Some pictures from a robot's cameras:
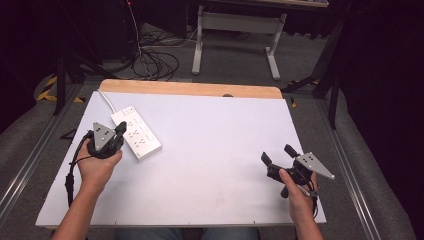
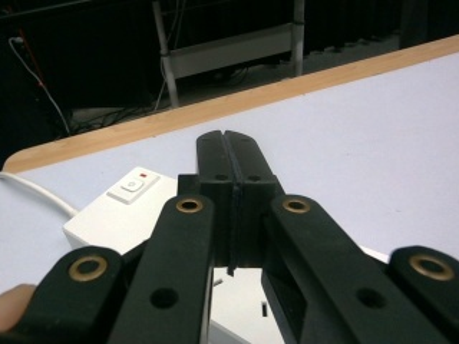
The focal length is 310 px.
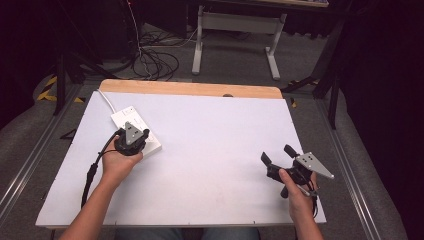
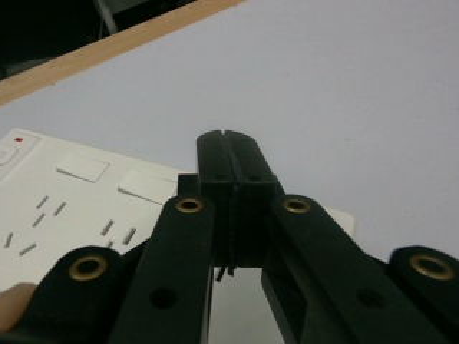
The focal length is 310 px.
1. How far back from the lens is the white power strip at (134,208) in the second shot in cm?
23.5 cm
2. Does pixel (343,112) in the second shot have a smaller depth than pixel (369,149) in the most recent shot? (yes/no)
no
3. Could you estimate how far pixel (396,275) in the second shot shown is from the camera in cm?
6.3 cm
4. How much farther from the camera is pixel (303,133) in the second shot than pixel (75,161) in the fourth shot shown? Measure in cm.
17.8 cm
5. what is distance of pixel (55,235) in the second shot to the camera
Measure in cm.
25.3 cm
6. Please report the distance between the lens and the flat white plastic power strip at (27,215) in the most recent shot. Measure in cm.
14.9 cm
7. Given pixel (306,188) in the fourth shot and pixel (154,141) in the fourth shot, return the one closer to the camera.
pixel (306,188) in the fourth shot
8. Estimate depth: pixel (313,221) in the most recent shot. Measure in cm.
7.4 cm
